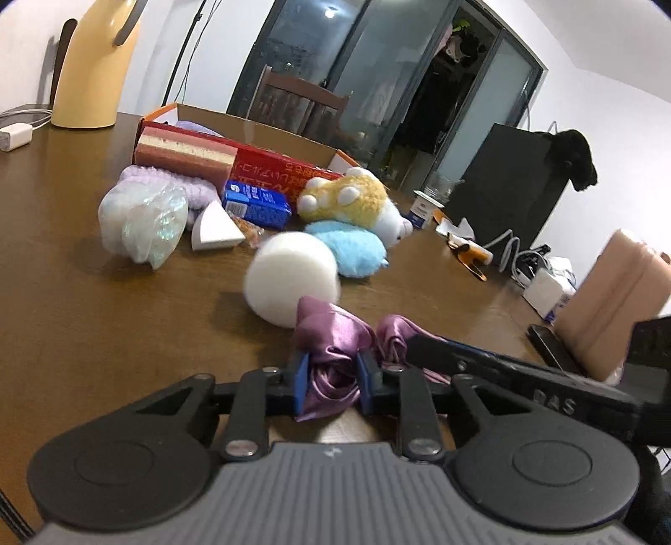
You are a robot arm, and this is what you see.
The point at (276, 343) has a depth from the camera of one hundred ninety-eight millimetres.
The estimated depth of the point at (109, 168) from the camera is two hundred ninety-one millimetres.
Of the point at (92, 394) and the point at (244, 71), nearest the camera position is the point at (92, 394).
Of the point at (586, 262) and the point at (284, 299), the more remote from the camera is the point at (586, 262).
The point at (81, 176) is at a depth of two hundred fifty-one millimetres.
Going straight from the point at (284, 299) to the point at (276, 343) covers thirty millimetres.
